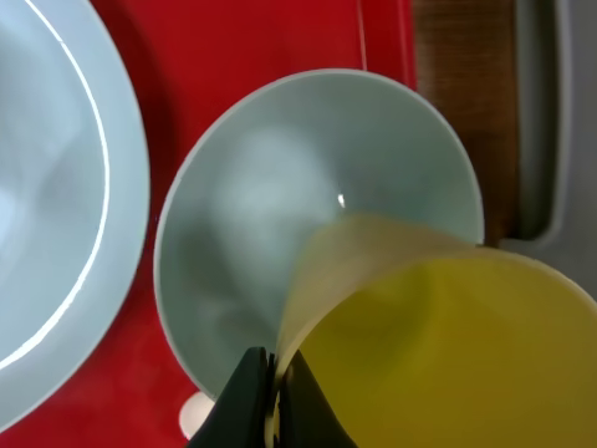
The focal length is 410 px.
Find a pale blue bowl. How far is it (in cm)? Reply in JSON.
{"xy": [332, 144], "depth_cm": 15.5}
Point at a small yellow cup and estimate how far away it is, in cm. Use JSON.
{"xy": [459, 346], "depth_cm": 12.5}
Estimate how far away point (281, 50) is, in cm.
16.2
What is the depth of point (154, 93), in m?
0.15
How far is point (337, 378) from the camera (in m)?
0.14
